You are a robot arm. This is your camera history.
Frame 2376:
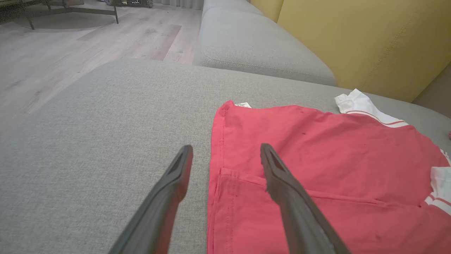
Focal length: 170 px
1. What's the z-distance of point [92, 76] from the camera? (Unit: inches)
~13.3 inches.
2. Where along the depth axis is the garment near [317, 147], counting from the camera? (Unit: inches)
~9.8 inches.
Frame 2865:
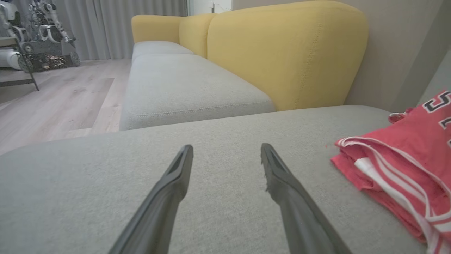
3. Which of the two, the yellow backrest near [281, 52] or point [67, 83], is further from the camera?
Point [67, 83].
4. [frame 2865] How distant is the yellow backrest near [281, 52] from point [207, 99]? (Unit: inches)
~13.9 inches.
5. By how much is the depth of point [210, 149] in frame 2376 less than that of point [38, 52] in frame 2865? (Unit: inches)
74.8 inches.
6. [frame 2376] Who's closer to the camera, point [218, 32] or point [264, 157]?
Point [264, 157].
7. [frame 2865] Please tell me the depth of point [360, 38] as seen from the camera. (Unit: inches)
~23.6 inches.
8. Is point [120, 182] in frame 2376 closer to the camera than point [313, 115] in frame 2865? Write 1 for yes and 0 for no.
1
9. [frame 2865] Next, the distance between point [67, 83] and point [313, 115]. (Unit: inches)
~90.9 inches.
